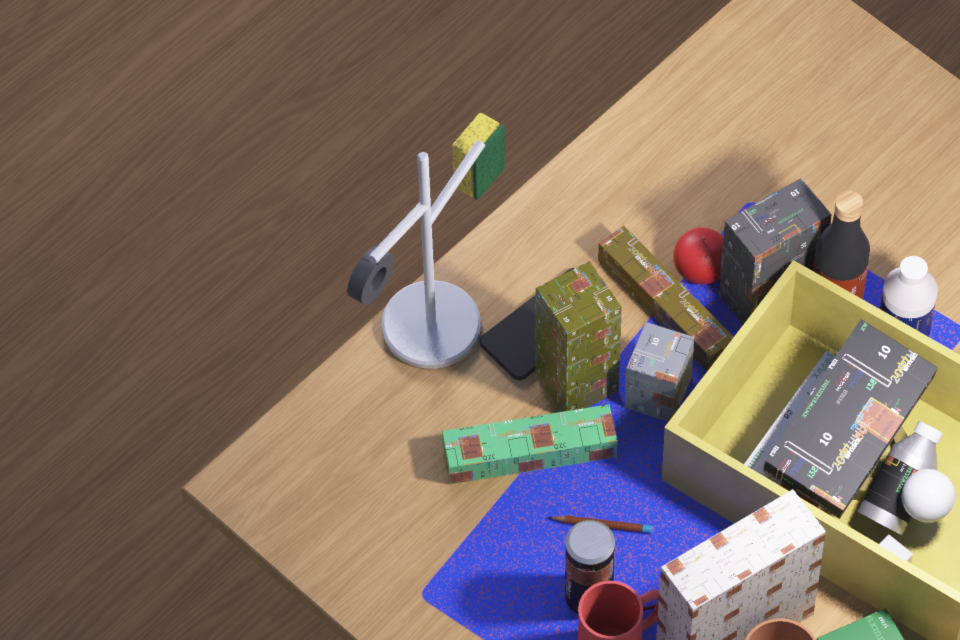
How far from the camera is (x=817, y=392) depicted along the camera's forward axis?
396.2cm

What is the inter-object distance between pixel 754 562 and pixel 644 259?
50.6 cm

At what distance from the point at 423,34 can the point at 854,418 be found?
142.2cm

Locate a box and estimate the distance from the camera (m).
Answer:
[663,295], 4.153 m

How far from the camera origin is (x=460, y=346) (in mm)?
4152

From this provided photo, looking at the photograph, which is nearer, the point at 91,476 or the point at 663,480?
the point at 663,480

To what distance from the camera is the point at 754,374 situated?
4.14 metres

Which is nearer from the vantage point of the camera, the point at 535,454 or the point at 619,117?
the point at 535,454

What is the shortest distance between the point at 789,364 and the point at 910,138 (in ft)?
1.14

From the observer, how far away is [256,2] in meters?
5.22

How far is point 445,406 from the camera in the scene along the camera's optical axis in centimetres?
412.8

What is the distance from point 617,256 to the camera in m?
4.18

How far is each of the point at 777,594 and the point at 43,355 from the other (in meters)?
1.40

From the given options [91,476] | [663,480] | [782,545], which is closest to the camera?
[782,545]

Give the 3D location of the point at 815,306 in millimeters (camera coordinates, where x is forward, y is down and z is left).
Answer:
(4106, -15, -377)

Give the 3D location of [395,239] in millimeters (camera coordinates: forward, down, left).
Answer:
(3924, -87, 91)

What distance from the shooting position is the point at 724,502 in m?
4.02

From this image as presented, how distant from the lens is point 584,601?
388.5 centimetres
